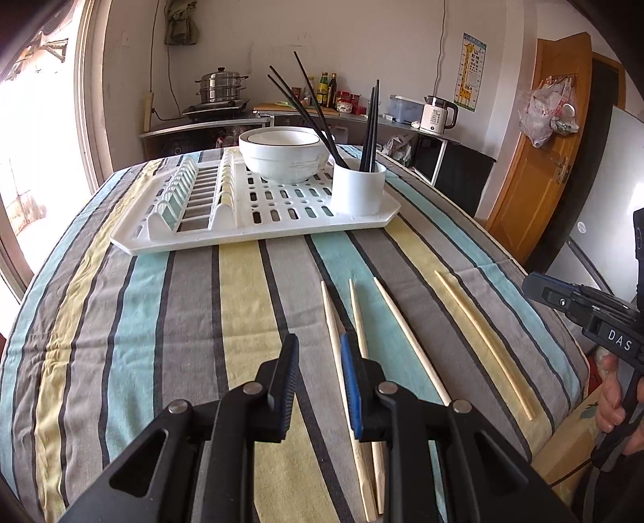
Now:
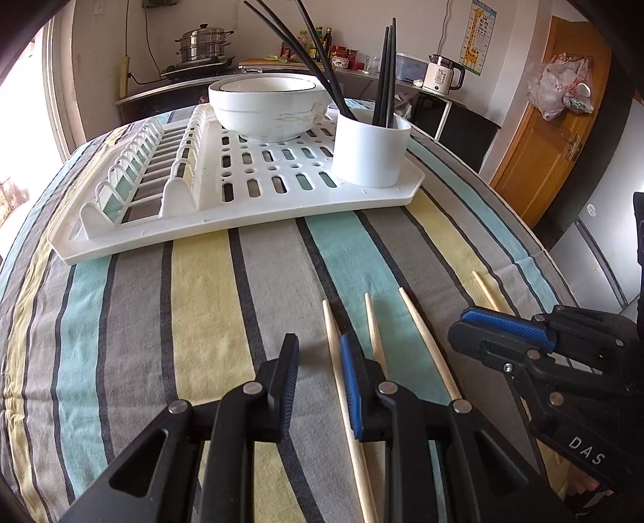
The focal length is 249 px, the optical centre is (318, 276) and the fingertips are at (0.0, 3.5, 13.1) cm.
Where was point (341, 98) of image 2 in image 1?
[336, 152]
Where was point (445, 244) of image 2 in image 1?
[413, 253]
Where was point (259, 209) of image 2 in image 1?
[280, 228]
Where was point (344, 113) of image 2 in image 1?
[339, 163]
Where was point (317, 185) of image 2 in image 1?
[320, 214]
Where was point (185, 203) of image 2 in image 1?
[229, 222]
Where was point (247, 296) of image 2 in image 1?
[272, 279]
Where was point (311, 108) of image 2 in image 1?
[316, 158]
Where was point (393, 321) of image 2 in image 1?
[369, 298]
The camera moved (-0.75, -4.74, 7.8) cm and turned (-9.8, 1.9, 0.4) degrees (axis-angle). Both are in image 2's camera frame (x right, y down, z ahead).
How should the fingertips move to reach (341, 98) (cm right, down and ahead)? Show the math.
Same point in image 1: (336, 152)
Lens distortion: too large to triangulate
Depth by eye: about 17.3 cm
Right of the camera: about 2.0 cm
Down from the camera: about -15.4 cm
Offset = (right, down, depth) - fingertips = (2.0, -15.4, 17.3) - (0.0, 3.5, 13.1) = (2.0, -18.9, 4.2) cm
Between the fingers? no
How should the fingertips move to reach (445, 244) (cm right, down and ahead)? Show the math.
Same point in image 1: (413, 253)
Lens distortion: too large to triangulate
Depth by eye: about 19.7 cm
Right of the camera: about 11.2 cm
Down from the camera: about -2.8 cm
Offset = (right, down, depth) - fingertips = (11.2, -2.8, 19.7) - (0.0, 3.5, 13.1) = (11.2, -6.3, 6.6) cm
Between the fingers? no
